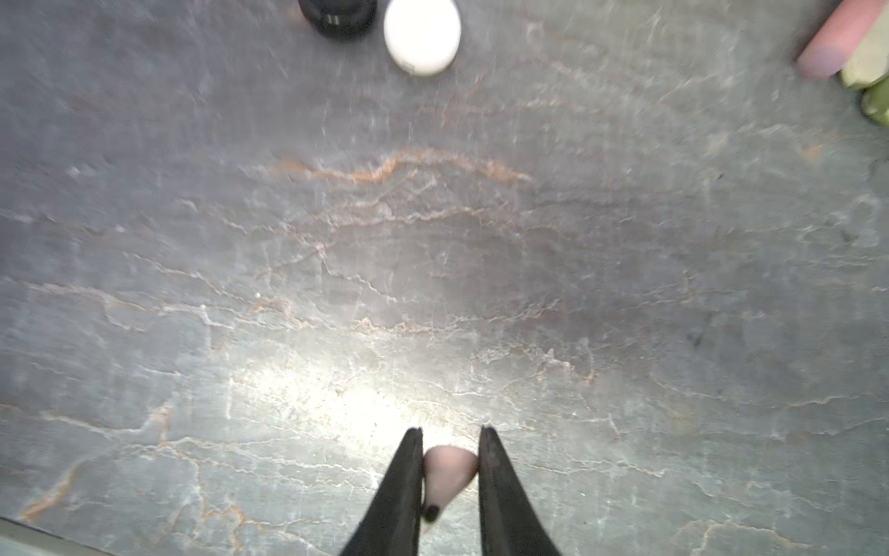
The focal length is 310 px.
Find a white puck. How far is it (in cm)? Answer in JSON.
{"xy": [421, 24], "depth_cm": 20.2}
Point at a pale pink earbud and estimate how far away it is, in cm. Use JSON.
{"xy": [449, 462], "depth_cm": 9.2}
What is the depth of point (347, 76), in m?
0.211
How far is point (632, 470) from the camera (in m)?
0.215
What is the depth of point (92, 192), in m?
0.196
